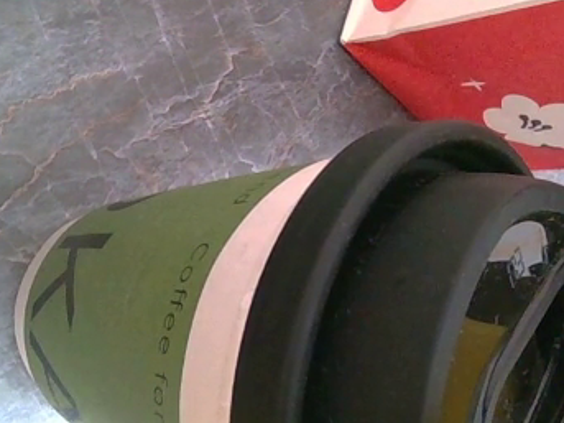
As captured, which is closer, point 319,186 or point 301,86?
point 319,186

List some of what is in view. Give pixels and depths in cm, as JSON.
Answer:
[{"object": "coffee", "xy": [180, 361], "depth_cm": 9.5}]

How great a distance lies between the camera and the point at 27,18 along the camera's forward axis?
172mm

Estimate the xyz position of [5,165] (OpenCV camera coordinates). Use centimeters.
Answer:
(-7.1, -1.2, 16.7)

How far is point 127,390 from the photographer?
10.9cm

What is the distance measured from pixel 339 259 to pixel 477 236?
1.8 centimetres

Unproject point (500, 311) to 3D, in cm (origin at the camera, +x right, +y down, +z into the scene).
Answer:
(3.4, 1.6, 10.1)

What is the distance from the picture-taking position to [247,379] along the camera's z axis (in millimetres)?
81

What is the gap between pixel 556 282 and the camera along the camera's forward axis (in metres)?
0.104

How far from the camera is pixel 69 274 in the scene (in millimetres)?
142

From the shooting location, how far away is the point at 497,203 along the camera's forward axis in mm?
90

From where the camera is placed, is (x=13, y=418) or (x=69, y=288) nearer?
(x=69, y=288)

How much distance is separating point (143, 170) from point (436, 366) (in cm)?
13.7

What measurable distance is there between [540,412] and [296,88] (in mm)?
155

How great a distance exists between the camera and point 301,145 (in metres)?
0.241

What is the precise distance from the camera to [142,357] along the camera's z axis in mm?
105

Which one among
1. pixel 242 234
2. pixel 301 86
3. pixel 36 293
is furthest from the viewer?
pixel 301 86

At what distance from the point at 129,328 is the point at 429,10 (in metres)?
0.166
